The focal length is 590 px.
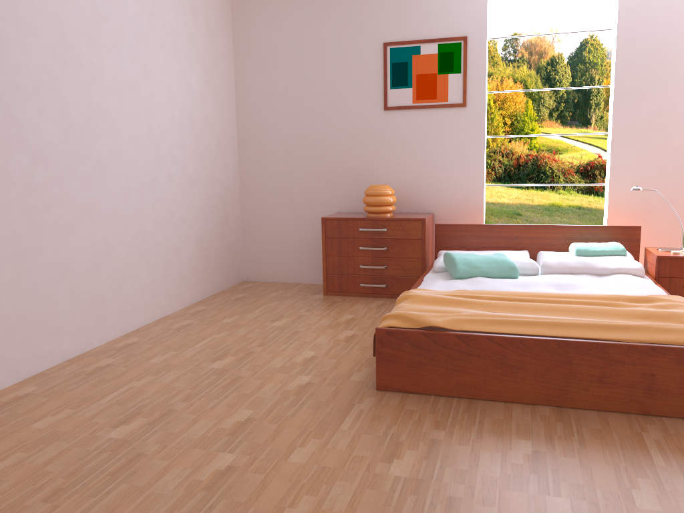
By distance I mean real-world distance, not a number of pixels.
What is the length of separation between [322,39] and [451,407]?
11.0 feet

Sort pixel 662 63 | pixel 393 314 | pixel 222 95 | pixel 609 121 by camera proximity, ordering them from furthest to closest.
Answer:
1. pixel 222 95
2. pixel 609 121
3. pixel 662 63
4. pixel 393 314

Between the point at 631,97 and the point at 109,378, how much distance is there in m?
3.87

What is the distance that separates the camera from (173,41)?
415 cm

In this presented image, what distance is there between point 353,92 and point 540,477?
354cm

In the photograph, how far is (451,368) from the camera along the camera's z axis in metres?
2.62

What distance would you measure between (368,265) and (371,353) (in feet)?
4.52

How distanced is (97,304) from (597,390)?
271cm

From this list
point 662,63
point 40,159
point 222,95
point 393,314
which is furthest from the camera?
point 222,95

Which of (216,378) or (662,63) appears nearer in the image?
(216,378)

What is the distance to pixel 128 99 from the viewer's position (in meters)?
3.69

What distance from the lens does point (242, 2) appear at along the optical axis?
4.92 meters

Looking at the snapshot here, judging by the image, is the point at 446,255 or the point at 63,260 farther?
the point at 446,255

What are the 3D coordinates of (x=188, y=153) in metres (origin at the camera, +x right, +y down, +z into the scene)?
(-1.14, -0.76, 4.37)

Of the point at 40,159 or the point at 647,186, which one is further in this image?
the point at 647,186

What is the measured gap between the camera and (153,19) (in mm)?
3926

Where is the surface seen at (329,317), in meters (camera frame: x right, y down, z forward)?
(-0.08, 0.41, 4.02)

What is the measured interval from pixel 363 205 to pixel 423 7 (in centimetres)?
159

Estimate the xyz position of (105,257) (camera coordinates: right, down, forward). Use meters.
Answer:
(-1.41, 0.01, 3.53)

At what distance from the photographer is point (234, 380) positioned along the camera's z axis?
2.90m

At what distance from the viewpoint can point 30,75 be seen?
2954 mm

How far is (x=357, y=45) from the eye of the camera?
471cm

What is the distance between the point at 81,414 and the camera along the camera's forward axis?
2.53 metres
